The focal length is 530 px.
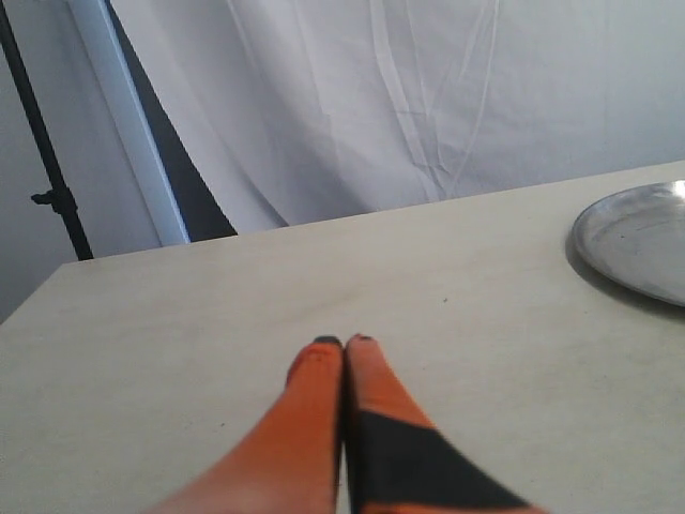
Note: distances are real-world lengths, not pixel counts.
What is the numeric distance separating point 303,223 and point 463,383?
0.499 metres

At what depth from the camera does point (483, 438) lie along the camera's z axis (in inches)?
13.24

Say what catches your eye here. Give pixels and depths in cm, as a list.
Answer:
- plate (632, 241): 51.3 cm
- dark stand (49, 196): 75.4 cm

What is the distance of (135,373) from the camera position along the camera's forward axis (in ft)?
1.534

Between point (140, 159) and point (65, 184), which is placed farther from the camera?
point (140, 159)

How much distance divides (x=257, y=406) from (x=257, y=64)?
0.500 meters

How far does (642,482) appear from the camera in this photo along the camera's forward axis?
291mm

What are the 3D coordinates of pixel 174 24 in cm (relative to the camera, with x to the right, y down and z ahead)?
(-22.5, -28.3, 72.0)

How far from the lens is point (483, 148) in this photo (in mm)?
783

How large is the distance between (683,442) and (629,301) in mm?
146

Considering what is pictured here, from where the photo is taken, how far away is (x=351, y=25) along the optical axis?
2.344 feet

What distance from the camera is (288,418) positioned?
3.20 inches

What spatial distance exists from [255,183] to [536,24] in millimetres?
454

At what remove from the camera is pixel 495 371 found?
1.275 feet

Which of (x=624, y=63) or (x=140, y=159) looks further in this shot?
(x=140, y=159)

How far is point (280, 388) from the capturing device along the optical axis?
16.27 inches

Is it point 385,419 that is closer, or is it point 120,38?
point 385,419

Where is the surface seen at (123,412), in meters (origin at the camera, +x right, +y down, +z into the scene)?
(-0.173, 0.143, 0.423)
